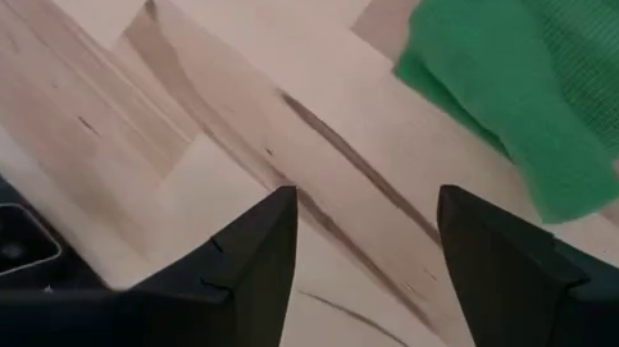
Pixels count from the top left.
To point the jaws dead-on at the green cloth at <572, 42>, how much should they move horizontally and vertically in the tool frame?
Adjust 97mm to the right and 28mm up.
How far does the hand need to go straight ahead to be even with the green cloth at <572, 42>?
Looks like 95mm.
